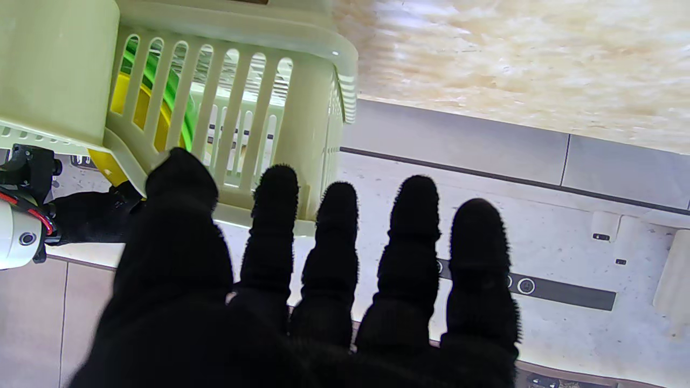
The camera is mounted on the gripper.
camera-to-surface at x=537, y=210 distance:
53.1cm
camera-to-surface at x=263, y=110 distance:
21.1cm
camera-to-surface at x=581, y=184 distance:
52.2cm
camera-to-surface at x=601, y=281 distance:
53.0cm
